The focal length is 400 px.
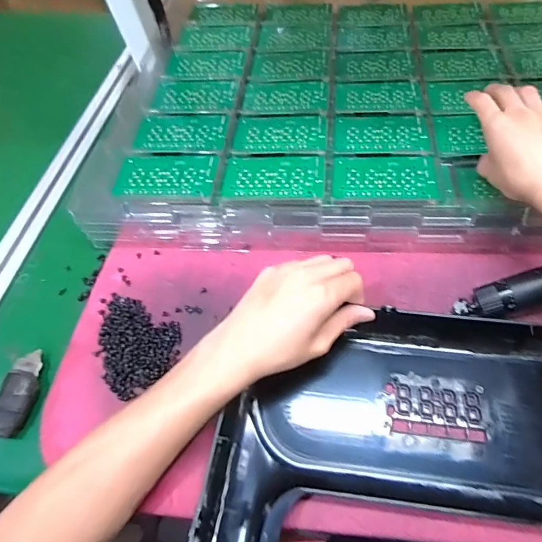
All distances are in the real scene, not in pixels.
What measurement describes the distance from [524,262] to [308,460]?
28.5 centimetres

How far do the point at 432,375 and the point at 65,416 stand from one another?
323 mm

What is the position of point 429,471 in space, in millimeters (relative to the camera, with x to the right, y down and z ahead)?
(128, 157, 319)

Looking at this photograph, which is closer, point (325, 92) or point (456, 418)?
point (456, 418)

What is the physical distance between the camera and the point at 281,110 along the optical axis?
48.7cm

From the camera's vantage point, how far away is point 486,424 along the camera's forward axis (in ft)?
1.06

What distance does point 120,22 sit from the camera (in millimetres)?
570

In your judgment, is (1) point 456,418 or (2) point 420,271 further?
(2) point 420,271

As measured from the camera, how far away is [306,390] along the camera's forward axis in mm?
367

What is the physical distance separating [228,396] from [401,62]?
0.47m

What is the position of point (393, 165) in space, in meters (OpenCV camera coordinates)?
(0.135, -0.114, 0.410)

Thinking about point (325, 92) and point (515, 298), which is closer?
point (515, 298)

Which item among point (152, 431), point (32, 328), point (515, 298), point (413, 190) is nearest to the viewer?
point (152, 431)

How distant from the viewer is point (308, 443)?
1.133 feet

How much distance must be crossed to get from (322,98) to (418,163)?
159mm

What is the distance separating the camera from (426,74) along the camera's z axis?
19.13 inches

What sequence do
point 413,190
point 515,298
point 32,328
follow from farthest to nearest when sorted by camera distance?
point 32,328
point 413,190
point 515,298

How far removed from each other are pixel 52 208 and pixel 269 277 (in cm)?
34.4

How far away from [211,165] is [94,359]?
0.737ft

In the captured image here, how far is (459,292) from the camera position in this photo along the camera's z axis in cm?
38.6

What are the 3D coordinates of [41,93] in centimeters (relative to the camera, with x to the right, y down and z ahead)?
(-62.8, -50.3, 118.4)

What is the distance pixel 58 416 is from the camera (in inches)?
15.45

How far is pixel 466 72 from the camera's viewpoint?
18.78 inches
